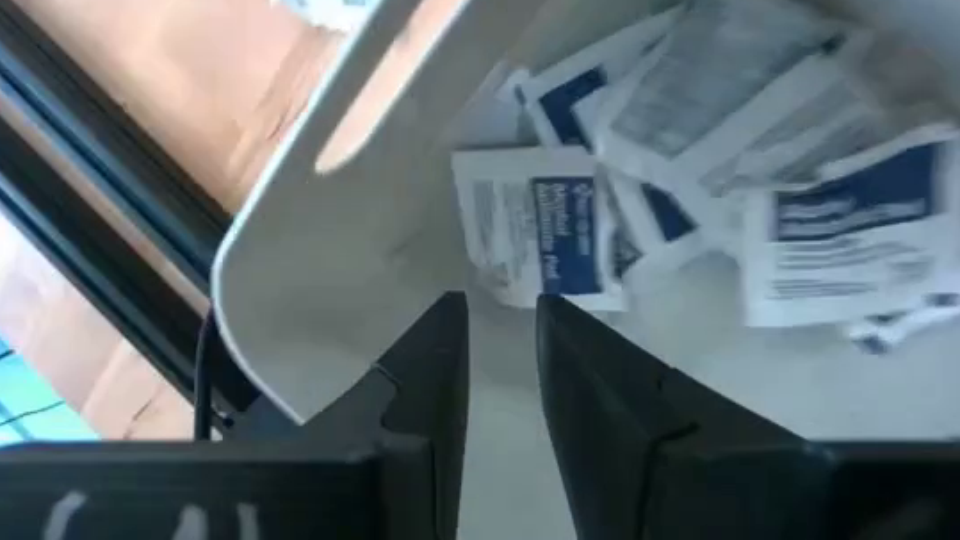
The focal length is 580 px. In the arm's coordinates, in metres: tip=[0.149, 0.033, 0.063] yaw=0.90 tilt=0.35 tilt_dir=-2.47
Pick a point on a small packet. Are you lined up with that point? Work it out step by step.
Small packet: pixel (741, 34)
Spot straight below the gripper: (563, 233)
Error right in the picture ≈ 0.041 m
Error up in the picture ≈ 0.054 m
Picture right, in the arm's axes = (cos(yaw), sin(yaw)) = (cos(0.90), sin(0.90)) = (0.622, 0.783)
Picture up, in the arm's axes = (-sin(yaw), cos(yaw)) = (-0.783, 0.622)
Move = error right · picture right + error up · picture up = 0.041 · (0.622, 0.783) + 0.054 · (-0.783, 0.622) = (-0.017, 0.066) m
Goal = tip + move = (0.149, 0.033) + (-0.017, 0.066) = (0.132, 0.099) m
Distance to move = √((-0.017)² + 0.066²) = 0.068 m
Lined up (within 0.02 m)? 0.068 ≥ 0.02, so no
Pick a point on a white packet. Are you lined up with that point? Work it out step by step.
White packet: pixel (852, 237)
Spot straight below the gripper: (563, 233)
Error right in the picture ≈ 0.072 m
Error up in the picture ≈ 0.005 m
Picture right, in the arm's axes = (cos(yaw), sin(yaw)) = (cos(0.90), sin(0.90)) = (0.622, 0.783)
Picture up, in the arm's axes = (-sin(yaw), cos(yaw)) = (-0.783, 0.622)
Move = error right · picture right + error up · picture up = 0.072 · (0.622, 0.783) + 0.005 · (-0.783, 0.622) = (0.041, 0.059) m
Goal = tip + move = (0.149, 0.033) + (0.041, 0.059) = (0.190, 0.092) m
Distance to move = √(0.041² + 0.059²) = 0.072 m
Lined up (within 0.02 m)? 0.072 ≥ 0.02, so no
